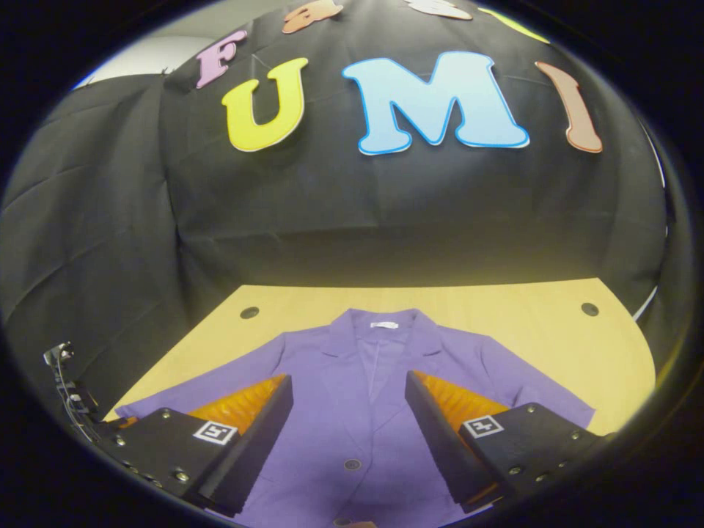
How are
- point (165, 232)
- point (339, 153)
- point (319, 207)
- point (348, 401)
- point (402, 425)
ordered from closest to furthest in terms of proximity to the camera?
point (402, 425), point (348, 401), point (339, 153), point (319, 207), point (165, 232)

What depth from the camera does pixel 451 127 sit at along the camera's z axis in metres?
0.36

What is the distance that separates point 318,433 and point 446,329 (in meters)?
0.29

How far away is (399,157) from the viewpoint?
0.43m

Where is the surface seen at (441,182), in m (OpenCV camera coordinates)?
(0.182, -0.188, 0.430)

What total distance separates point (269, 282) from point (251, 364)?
36.6 cm

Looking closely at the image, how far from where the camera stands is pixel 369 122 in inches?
16.48

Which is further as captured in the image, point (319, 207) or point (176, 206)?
point (176, 206)

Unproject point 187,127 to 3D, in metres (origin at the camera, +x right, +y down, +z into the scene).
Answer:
(-0.553, -0.537, 0.518)

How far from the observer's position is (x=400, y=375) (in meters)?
0.32

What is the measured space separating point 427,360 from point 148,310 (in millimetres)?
966

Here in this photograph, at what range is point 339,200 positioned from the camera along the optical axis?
517 millimetres

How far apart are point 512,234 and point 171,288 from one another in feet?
3.74

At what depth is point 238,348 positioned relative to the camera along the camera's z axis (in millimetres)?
424

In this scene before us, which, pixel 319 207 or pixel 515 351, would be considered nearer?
pixel 515 351

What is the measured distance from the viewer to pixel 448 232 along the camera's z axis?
0.47 metres

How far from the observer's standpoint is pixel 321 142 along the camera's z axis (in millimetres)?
467
